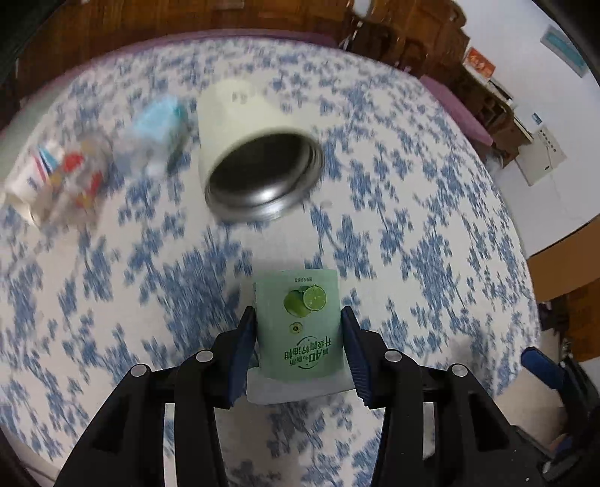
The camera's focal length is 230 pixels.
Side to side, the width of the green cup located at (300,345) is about 4.0 cm.
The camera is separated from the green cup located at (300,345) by 10.2 cm.
